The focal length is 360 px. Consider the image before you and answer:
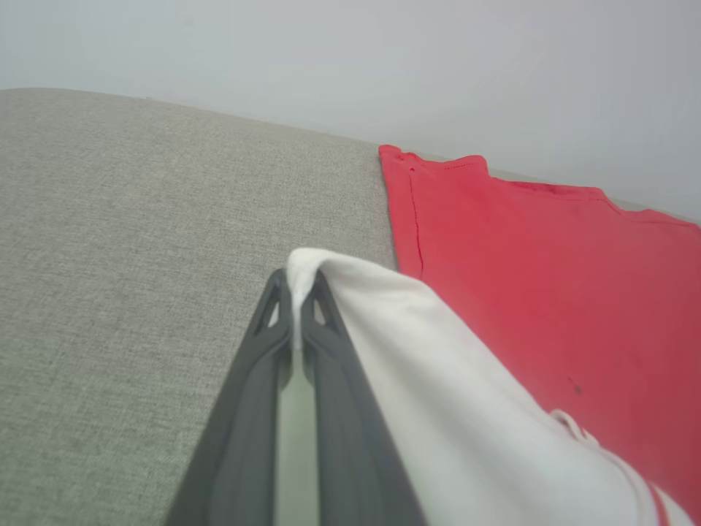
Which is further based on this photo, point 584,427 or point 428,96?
point 428,96

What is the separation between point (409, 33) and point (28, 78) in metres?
0.556

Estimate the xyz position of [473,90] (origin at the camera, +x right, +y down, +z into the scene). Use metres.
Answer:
(0.169, -0.238, 0.503)

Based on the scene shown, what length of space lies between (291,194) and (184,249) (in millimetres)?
92

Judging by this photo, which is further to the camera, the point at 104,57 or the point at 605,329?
the point at 104,57

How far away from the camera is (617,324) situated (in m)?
0.240

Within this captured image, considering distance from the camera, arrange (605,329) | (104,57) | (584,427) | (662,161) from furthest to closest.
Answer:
(662,161)
(104,57)
(605,329)
(584,427)

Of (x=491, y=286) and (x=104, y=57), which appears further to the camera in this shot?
(x=104, y=57)

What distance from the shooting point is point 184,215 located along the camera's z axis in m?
0.214

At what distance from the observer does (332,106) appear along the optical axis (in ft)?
1.672

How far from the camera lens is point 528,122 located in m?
0.536

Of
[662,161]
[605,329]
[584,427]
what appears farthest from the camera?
[662,161]

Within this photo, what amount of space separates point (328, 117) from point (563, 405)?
1.505ft

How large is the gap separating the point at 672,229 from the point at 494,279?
0.904 ft

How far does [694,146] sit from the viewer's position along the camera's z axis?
1.864 ft

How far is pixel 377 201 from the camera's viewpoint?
280 millimetres

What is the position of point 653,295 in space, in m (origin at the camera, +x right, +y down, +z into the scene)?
(0.219, 0.023, 0.275)

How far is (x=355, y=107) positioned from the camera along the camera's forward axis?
0.512m

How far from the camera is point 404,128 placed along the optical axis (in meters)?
0.535

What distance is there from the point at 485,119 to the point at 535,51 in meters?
0.099

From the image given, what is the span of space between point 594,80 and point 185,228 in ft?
1.863

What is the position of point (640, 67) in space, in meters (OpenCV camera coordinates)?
(0.386, -0.261, 0.489)

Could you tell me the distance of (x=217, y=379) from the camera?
149mm
